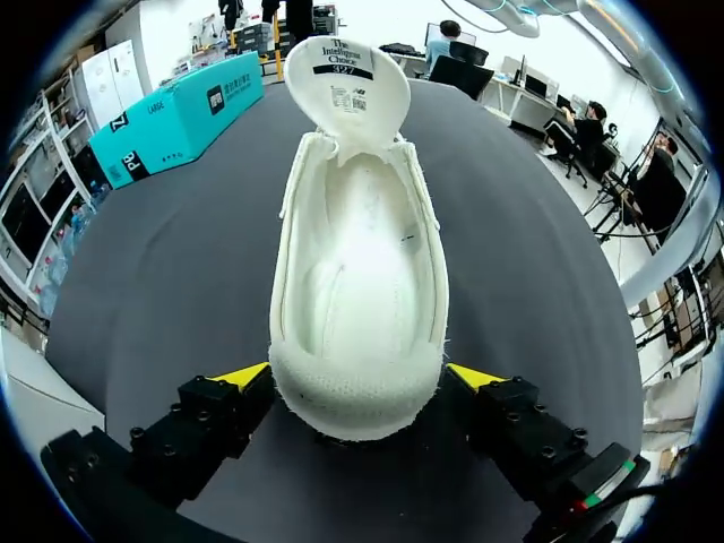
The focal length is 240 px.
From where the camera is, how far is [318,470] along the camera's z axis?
11.8 centimetres

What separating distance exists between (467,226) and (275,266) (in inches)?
7.62

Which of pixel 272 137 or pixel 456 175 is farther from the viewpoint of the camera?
pixel 272 137

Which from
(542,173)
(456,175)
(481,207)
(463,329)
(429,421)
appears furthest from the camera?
(542,173)

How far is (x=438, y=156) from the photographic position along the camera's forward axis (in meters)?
0.30

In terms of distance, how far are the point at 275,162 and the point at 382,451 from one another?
34.0 cm

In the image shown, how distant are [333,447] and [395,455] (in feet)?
0.14

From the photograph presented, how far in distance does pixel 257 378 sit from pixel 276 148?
1.091 feet

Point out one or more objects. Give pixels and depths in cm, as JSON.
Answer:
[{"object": "sneaker", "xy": [362, 272], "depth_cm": 15.9}]

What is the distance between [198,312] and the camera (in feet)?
0.56

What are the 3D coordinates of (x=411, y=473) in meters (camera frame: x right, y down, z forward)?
(0.034, 0.131, 0.117)

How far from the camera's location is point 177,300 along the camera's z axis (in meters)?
0.17

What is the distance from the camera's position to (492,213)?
244 mm

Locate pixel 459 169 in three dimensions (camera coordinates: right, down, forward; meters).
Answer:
(0.140, -0.151, 0.289)

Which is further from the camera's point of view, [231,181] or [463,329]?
[231,181]

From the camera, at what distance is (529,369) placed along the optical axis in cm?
15.3

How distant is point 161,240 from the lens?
0.21m

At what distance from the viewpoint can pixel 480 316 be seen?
178 millimetres
